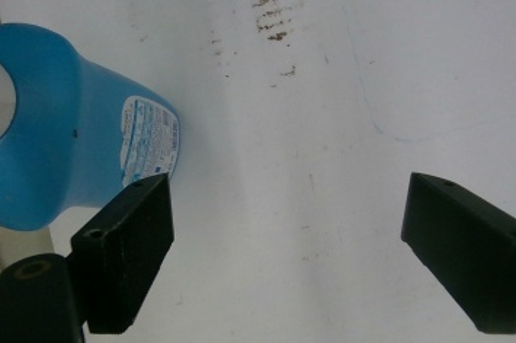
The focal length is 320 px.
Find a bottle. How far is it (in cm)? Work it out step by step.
Location: (64, 132)
Edge pixels: (64, 39), (64, 208)
Span in the image = 208 − 39 = 169 px
True span ≈ 6.8 cm
Distance from the camera = focal length × true span / span in the image = 320 × 6.8 / 169 = 12.9 cm
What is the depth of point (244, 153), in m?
0.276
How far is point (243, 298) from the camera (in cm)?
27.6
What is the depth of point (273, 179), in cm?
27.6
